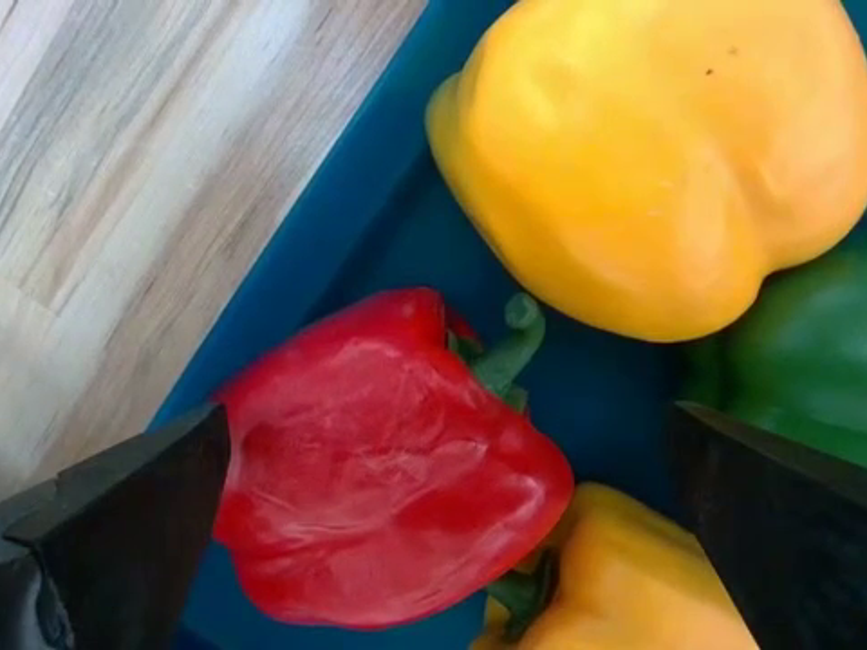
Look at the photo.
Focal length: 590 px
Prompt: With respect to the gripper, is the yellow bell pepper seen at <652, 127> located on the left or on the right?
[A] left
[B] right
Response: [B] right

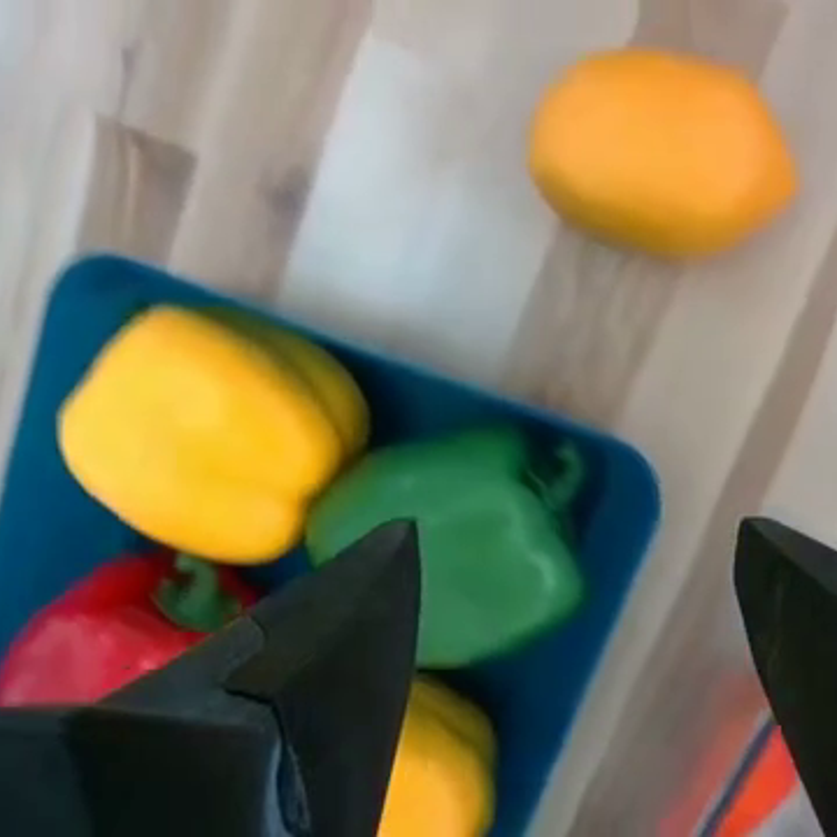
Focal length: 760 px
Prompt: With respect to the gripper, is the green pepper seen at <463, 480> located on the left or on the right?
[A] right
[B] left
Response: [B] left

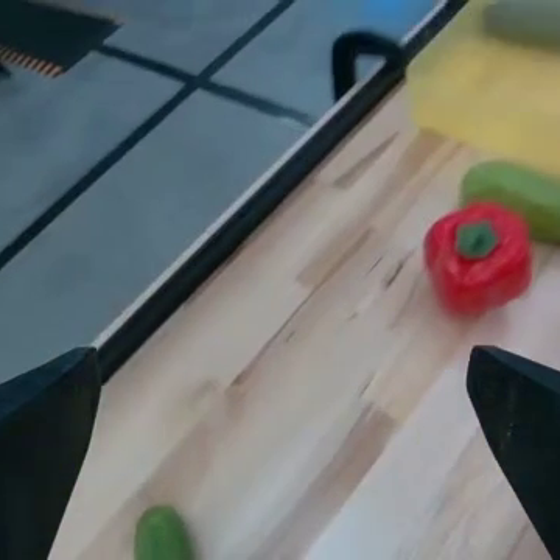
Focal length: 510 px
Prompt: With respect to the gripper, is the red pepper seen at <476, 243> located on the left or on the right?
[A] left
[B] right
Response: [B] right

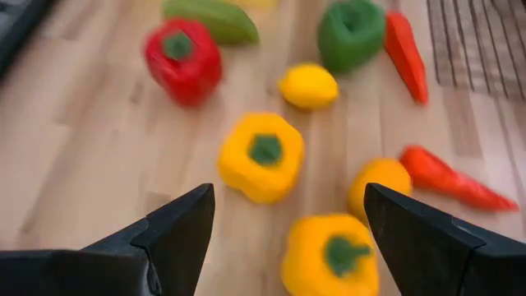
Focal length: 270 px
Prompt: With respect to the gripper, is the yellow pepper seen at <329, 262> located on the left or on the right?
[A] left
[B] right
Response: [B] right

